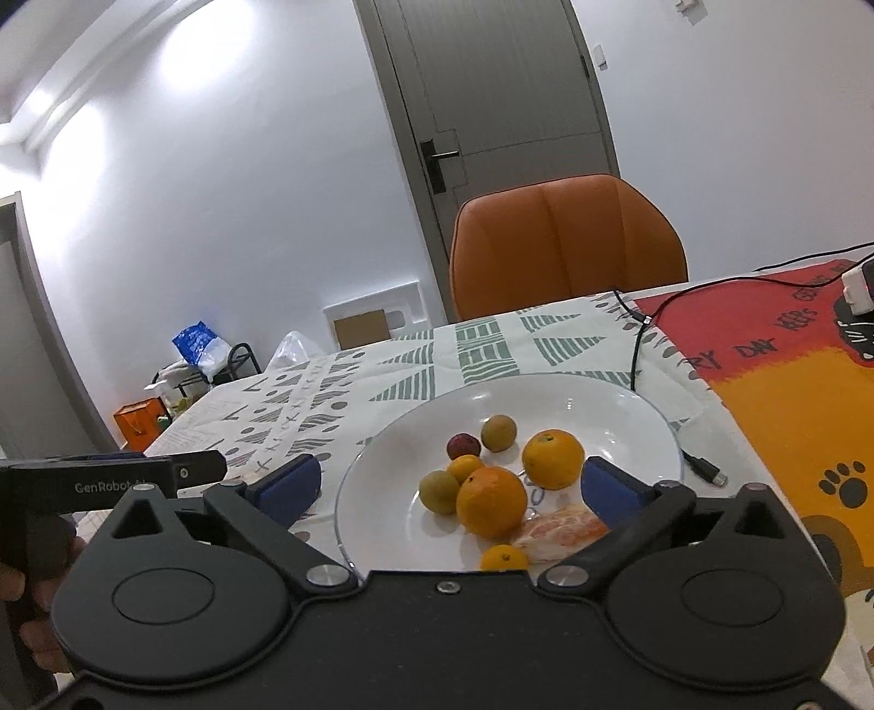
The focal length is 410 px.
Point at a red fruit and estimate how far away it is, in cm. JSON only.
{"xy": [462, 444], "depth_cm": 28.0}
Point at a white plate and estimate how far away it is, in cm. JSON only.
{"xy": [383, 526], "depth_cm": 23.2}
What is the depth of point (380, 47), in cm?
132.3
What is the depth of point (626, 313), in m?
0.441
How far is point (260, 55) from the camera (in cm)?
131.4
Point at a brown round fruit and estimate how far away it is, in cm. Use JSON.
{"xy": [498, 430], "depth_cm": 28.5}
